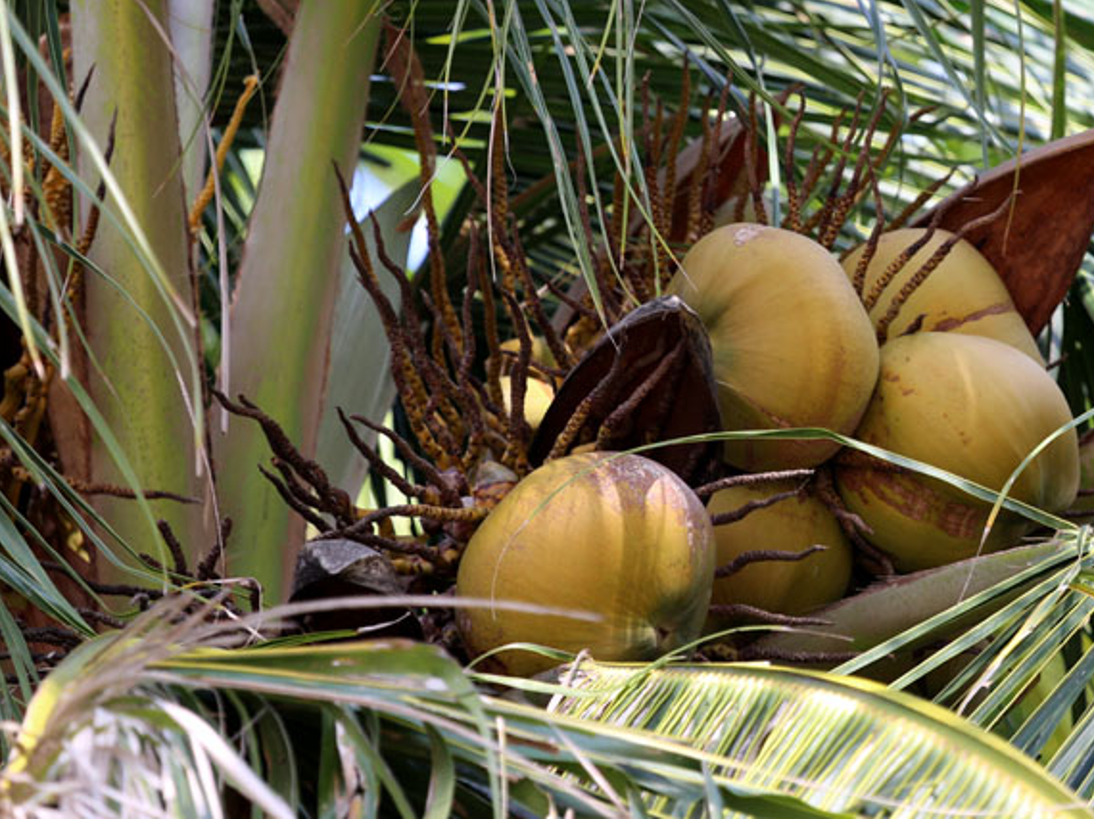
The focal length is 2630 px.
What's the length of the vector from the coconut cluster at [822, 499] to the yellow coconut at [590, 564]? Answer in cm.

30

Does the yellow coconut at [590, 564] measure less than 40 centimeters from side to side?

Yes

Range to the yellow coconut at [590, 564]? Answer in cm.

201

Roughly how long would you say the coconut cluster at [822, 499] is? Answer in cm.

53

